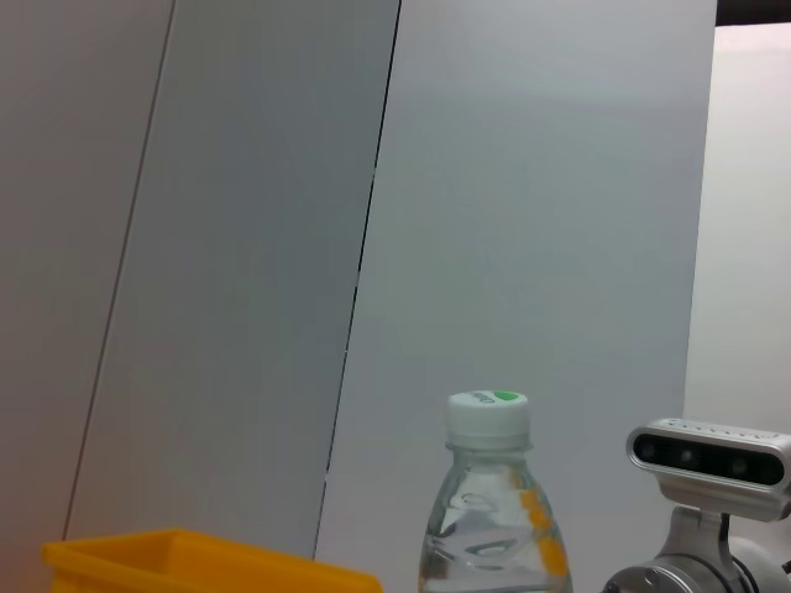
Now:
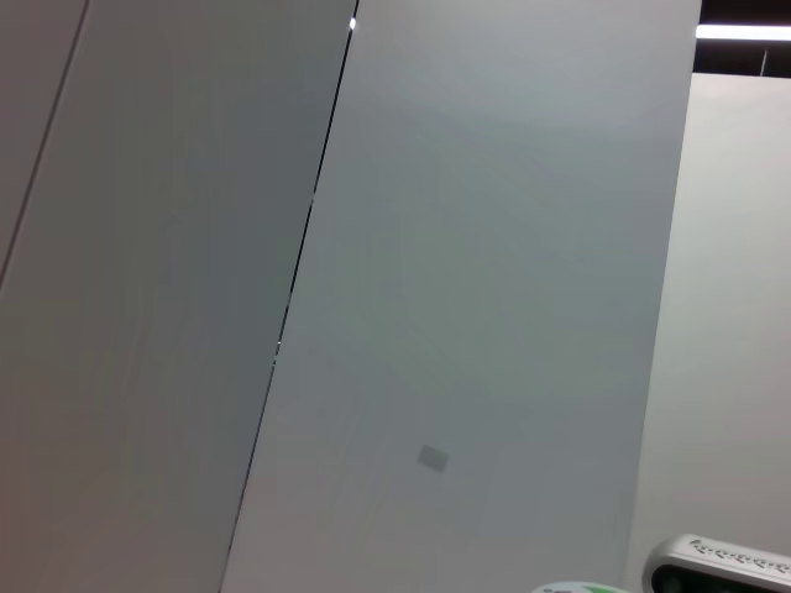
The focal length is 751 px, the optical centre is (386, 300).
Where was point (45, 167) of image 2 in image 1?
[143, 184]
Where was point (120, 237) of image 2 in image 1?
[206, 236]
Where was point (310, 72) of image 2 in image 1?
[359, 77]
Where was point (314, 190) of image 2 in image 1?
[372, 182]
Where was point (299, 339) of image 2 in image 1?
[368, 315]
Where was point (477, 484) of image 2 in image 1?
[535, 432]
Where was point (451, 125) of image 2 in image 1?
[491, 110]
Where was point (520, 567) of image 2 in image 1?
[579, 503]
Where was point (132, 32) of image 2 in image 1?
[202, 66]
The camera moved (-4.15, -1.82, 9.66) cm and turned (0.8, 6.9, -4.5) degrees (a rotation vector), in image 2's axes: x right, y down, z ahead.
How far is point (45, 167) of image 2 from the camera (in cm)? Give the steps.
Match in image 1: (143, 184)
Lens distortion: small
With the camera's turn undone = (143, 184) rotated by (-0.8, -6.9, 4.5) degrees = (49, 166)
Parallax in x = 49 - 45 = 4 px, too small to triangulate
Estimated depth ≈ 49.2 cm
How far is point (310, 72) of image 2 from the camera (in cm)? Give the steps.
Match in image 1: (359, 77)
Lens distortion: small
With the camera's turn undone = (359, 77) rotated by (-0.8, -6.9, 4.5) degrees = (285, 81)
Parallax in x = 285 - 310 = -25 px
Pixels from centre = 285 - 386 = -101 px
Depth = (focal length × move right - pixels from centre × move ahead) / parallax = (751 × (-4.15) - (-101) × 9.66) / (-25) = (-3116.65 - (-975.66)) / (-25) = -2140.99 / (-25) = 85.6 cm
